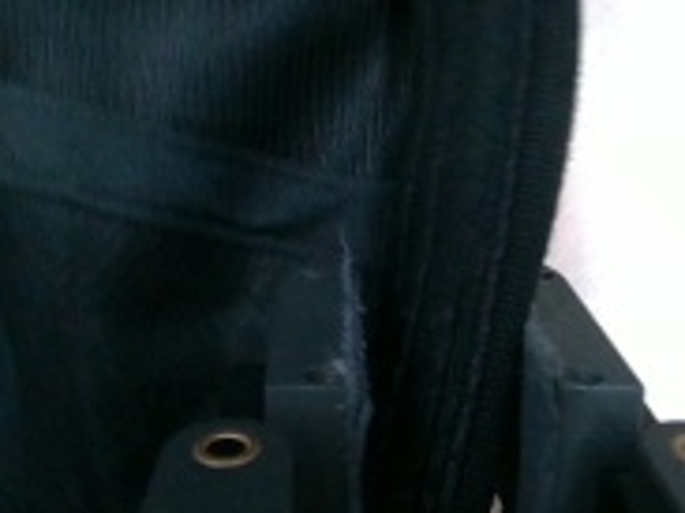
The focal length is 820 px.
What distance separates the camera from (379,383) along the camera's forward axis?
0.098 metres

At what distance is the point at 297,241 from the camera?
0.424 ft

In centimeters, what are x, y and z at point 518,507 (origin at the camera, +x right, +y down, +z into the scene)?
(1.8, 2.6, 8.5)

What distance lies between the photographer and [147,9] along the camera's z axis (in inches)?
5.44

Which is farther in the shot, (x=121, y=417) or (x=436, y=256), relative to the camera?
(x=121, y=417)

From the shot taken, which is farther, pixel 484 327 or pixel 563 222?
pixel 563 222

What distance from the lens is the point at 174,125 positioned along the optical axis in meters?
0.135

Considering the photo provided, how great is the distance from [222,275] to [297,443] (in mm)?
60

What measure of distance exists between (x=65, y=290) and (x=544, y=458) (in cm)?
9.2

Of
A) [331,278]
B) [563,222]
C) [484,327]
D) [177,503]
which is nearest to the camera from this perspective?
[177,503]

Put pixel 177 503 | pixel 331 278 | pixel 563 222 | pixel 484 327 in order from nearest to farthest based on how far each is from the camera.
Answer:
pixel 177 503, pixel 484 327, pixel 331 278, pixel 563 222

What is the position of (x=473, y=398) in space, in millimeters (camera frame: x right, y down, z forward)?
(14, 16, 90)

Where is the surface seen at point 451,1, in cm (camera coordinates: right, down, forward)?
(1.3, -3.0, 9.7)

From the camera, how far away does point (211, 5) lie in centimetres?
13.6

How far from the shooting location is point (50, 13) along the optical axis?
141 millimetres

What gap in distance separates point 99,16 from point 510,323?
0.303 ft

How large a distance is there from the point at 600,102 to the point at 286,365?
8.0 cm

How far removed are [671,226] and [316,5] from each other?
0.066 m

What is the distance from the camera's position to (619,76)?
0.135 metres

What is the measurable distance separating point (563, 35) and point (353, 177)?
0.141ft

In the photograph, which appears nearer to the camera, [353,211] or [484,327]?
[484,327]

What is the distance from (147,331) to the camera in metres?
0.135

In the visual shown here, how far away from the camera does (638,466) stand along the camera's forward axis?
0.233 feet
